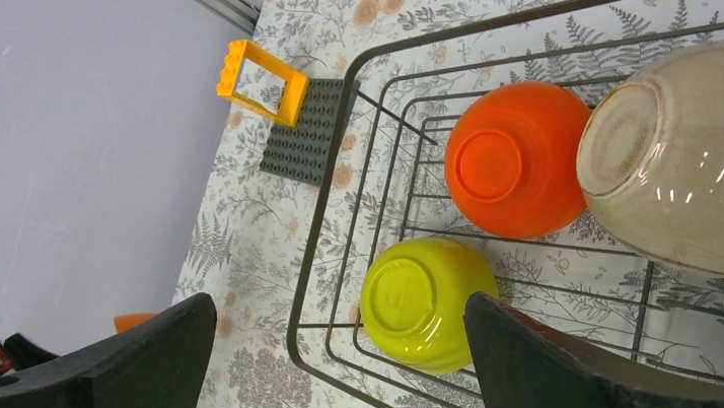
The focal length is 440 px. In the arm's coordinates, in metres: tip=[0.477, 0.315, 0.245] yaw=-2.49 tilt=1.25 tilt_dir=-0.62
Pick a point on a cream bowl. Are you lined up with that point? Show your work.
Cream bowl: pixel (673, 144)
Going straight down, the gripper lands at: (555, 336)
Offset right in the picture ≈ 0.094 m
Offset up in the picture ≈ 0.069 m
Picture right, in the arm's axes = (cos(yaw), sin(yaw)) = (cos(-2.49), sin(-2.49)) = (-0.795, -0.606)
Picture up, in the arm's axes = (-sin(yaw), cos(yaw)) = (0.606, -0.795)
Move = offset right × picture right + offset up × picture up = 0.094 × (-0.795, -0.606) + 0.069 × (0.606, -0.795) = (-0.033, -0.112) m
Goal = tip + move = (0.477, 0.315) + (-0.033, -0.112) = (0.444, 0.203) m
Distance to move = √((-0.033)² + (-0.112)²) = 0.117 m
Lined up (within 0.02 m)? 0.117 ≥ 0.02, so no
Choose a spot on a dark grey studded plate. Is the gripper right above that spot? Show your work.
Dark grey studded plate: pixel (297, 144)
Going straight down, the gripper lands at: (555, 336)
Offset right in the picture ≈ -0.267 m
Offset up in the picture ≈ 0.244 m
Picture right, in the arm's axes = (cos(yaw), sin(yaw)) = (cos(-2.49), sin(-2.49)) = (-0.795, -0.606)
Picture up, in the arm's axes = (-sin(yaw), cos(yaw)) = (0.606, -0.795)
Move = offset right × picture right + offset up × picture up = -0.267 × (-0.795, -0.606) + 0.244 × (0.606, -0.795) = (0.360, -0.032) m
Goal = tip + move = (0.477, 0.315) + (0.360, -0.032) = (0.837, 0.283) m
Distance to move = √(0.360² + (-0.032)²) = 0.361 m
Lined up (within 0.02 m)? 0.361 ≥ 0.02, so no
